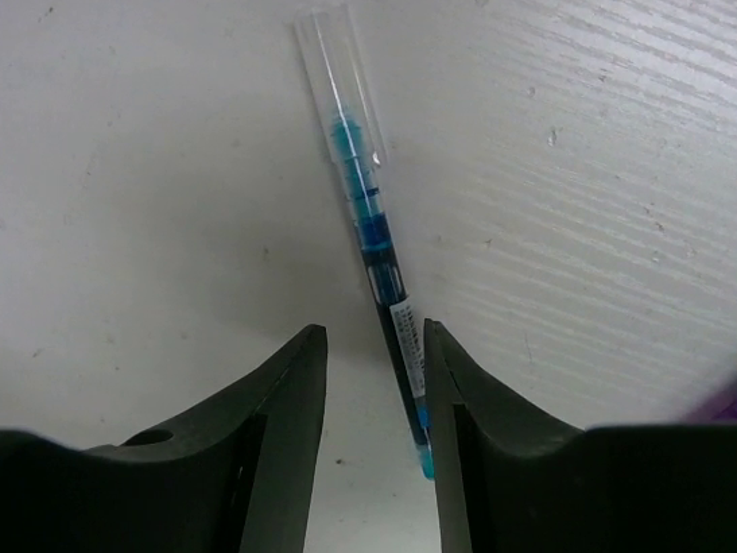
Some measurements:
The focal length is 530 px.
camera to the blue pen at pixel (371, 228) distance pls
(Unit: meters) No need to be exact. Number only.
0.15
I want to know how far point (590, 207) is from the camera. (Unit: meters) No need to be exact. Number only.
0.15
Tell me if point (485, 441) is nearer to the camera than 0.09 metres. Reply YES or NO.
YES
